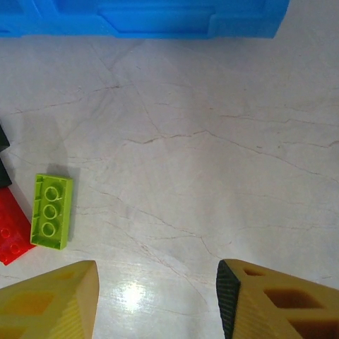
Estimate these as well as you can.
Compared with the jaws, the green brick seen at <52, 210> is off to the left.
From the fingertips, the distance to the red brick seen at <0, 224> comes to 20.6 cm.
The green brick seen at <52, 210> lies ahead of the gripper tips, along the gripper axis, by 13.8 cm.
